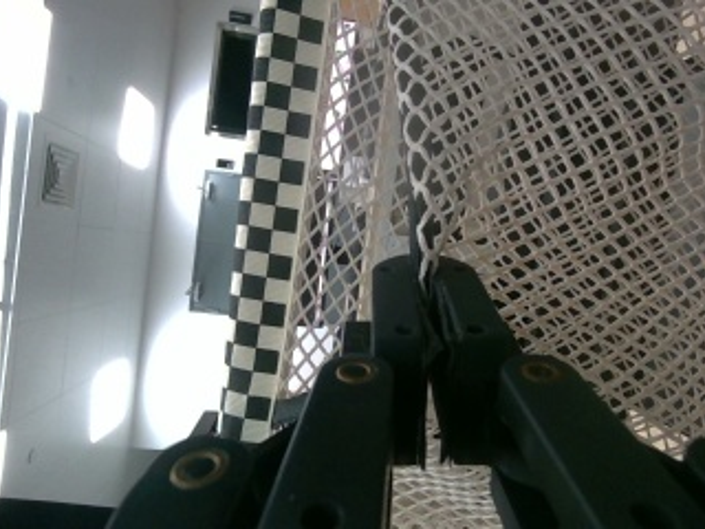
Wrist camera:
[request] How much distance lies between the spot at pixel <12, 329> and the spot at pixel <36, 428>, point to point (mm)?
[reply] Roughly 665 millimeters.
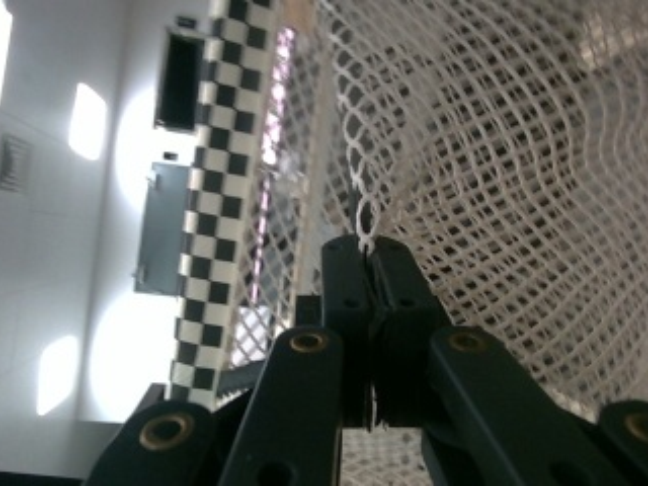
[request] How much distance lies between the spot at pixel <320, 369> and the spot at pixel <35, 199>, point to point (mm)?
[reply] Roughly 3491 millimeters.
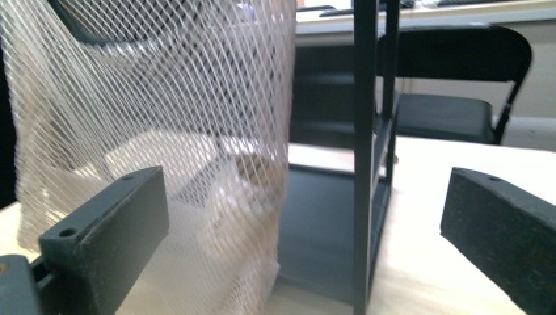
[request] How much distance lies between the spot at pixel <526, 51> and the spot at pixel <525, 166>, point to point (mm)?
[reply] Roughly 504 millimeters.
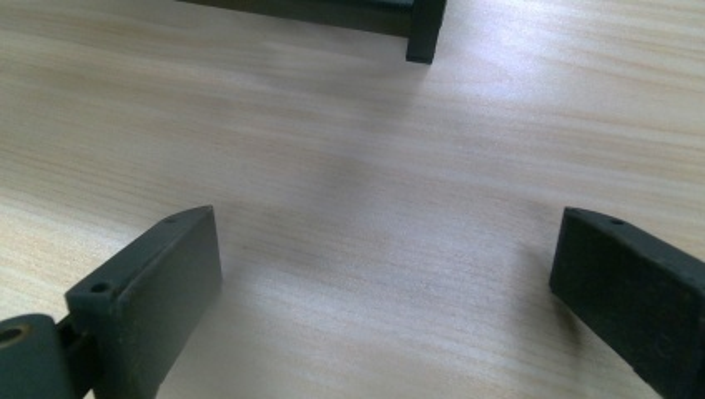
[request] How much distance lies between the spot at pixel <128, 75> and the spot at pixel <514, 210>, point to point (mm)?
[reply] Roughly 151 millimeters.
